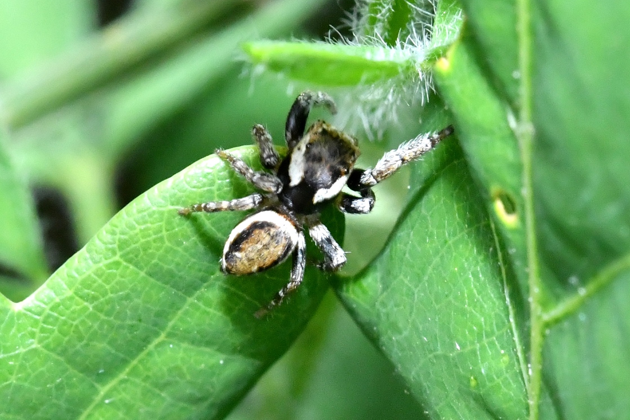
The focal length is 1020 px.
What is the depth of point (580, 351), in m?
0.028
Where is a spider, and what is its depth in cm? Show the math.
Pixel: (301, 193)
Opposite edges: (221, 264), (451, 128)
Apparent size = √((451 − 221)² + (264 − 128)²) = 267 px
True size ≈ 1.1 cm
Depth = focal length × true size ÷ apparent size = 1020 × 1.1 ÷ 267 = 4.2 cm
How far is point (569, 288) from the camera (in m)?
0.028
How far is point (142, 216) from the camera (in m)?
0.032
